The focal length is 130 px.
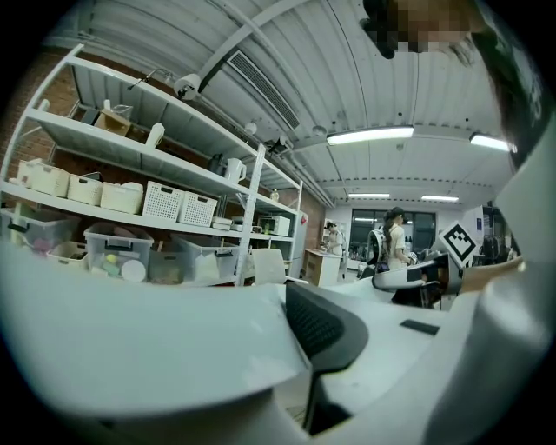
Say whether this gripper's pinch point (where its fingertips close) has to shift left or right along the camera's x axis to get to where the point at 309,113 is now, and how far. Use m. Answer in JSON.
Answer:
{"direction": "right", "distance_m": 0.478}

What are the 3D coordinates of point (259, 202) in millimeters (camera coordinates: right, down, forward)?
(-235, -250, 1672)

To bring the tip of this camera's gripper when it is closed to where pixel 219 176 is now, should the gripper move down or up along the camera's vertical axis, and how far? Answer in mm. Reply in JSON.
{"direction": "up", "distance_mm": 407}

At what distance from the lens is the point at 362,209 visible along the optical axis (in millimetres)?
4841

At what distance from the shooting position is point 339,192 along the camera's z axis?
449.1cm

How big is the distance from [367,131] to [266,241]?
2.090 meters

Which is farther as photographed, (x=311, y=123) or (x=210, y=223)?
(x=311, y=123)

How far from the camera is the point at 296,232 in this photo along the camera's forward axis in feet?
7.063

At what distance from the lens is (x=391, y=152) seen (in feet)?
6.342

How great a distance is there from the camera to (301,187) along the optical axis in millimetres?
2095

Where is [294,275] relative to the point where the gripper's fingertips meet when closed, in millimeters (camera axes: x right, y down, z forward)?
(304, 912, 2142)

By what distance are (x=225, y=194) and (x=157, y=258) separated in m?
0.971

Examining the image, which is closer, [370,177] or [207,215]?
[207,215]

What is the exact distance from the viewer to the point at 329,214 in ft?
17.614

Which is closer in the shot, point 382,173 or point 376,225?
point 382,173

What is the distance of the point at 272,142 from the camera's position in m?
2.054

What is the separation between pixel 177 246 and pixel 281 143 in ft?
5.853

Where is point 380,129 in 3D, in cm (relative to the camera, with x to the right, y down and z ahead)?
(128.4, -116.0, 119.3)

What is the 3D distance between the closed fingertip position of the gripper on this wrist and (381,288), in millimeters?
166

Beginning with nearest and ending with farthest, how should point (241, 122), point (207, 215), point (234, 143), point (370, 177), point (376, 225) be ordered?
1. point (207, 215)
2. point (234, 143)
3. point (241, 122)
4. point (370, 177)
5. point (376, 225)

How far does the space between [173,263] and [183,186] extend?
36.46 inches

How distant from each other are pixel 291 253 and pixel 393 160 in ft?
9.526

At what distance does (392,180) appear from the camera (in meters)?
2.779

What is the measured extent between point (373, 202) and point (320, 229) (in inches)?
96.87

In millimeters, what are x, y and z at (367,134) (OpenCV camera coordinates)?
(1183, -1144, 1334)

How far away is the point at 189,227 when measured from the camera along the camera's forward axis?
2.636ft

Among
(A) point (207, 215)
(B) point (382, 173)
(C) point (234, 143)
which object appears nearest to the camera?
(A) point (207, 215)
